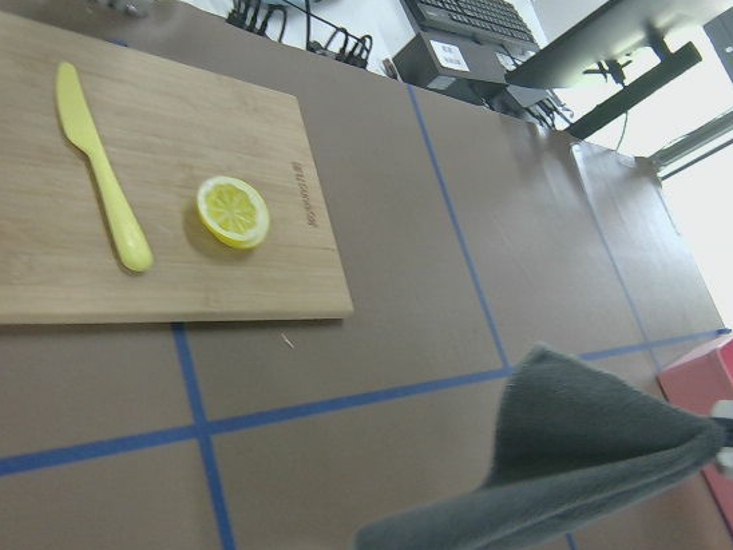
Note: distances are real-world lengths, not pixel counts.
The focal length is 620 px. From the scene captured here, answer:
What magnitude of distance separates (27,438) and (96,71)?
11.34 inches

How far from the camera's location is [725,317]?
4.222 ft

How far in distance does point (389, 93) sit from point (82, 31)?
38.3 centimetres

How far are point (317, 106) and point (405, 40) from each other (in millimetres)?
469

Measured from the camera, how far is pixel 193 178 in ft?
1.701

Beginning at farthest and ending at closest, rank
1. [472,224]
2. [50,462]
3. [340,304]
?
[472,224], [340,304], [50,462]

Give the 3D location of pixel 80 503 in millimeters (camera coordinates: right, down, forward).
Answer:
(-175, 141, 380)

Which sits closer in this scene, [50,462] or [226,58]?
[50,462]

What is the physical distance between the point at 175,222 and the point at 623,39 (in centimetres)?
84.0

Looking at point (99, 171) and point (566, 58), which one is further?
point (566, 58)

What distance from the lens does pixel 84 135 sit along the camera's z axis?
1.522ft

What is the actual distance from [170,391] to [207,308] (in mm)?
68

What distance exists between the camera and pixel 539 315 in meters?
0.813

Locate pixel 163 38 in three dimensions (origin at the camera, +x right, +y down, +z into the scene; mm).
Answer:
(-187, -218, 580)

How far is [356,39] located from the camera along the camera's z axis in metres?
0.864

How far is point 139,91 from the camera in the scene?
0.519m

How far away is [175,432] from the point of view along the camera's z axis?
437mm

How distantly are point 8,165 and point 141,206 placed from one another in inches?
3.56

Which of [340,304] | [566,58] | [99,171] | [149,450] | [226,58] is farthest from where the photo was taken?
[566,58]

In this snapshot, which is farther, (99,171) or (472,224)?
(472,224)

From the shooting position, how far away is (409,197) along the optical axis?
0.733 meters

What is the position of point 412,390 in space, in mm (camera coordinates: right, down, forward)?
(45, 113, 606)

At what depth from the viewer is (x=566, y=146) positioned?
110.2 cm
